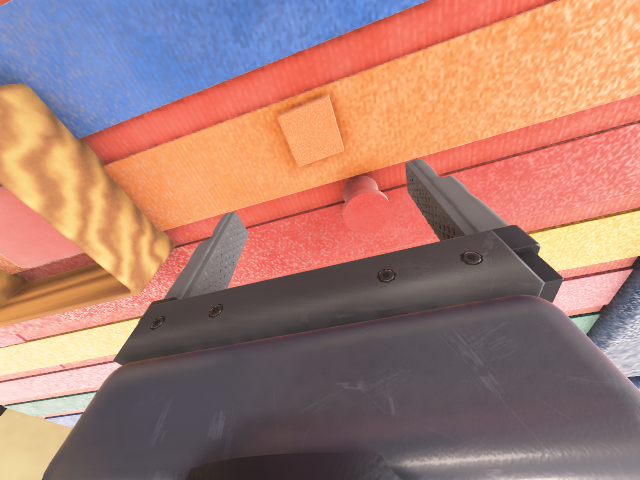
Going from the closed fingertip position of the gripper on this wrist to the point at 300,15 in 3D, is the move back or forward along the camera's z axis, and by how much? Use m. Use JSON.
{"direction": "forward", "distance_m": 0.097}

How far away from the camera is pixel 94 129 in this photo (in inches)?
12.51

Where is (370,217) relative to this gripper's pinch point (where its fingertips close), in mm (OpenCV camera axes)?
(73, -7, 183)

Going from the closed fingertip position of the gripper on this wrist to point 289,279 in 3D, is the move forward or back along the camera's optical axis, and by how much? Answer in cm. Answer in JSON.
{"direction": "back", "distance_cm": 8.3}

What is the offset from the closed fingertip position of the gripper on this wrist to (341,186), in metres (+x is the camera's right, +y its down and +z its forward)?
(0.035, -0.061, 0.226)

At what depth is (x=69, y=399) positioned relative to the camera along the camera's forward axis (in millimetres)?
904

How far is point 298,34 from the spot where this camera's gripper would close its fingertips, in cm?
22.9

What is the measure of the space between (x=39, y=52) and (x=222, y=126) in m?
0.203

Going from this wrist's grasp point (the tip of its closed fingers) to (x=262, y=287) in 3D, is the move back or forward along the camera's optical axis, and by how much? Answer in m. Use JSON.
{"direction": "back", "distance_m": 0.082}

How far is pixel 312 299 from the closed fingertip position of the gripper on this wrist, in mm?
100

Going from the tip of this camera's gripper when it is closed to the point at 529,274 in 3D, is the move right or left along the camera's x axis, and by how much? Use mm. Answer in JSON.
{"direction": "right", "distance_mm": 45}

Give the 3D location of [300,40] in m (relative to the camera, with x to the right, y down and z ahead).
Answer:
(-0.022, -0.223, 0.263)

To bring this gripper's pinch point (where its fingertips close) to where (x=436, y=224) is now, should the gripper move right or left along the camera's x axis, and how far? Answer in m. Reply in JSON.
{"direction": "right", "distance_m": 0.054}

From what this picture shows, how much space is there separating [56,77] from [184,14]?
0.181m

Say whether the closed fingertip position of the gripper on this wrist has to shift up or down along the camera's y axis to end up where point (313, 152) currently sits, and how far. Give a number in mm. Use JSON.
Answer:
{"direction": "up", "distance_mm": 96}

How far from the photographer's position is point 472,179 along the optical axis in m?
0.366

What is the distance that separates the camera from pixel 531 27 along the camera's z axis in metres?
0.258

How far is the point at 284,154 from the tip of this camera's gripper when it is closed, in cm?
21.7

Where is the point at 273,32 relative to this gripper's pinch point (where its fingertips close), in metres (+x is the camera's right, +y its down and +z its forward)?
(-0.051, -0.203, 0.105)

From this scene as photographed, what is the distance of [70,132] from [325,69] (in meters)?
0.353
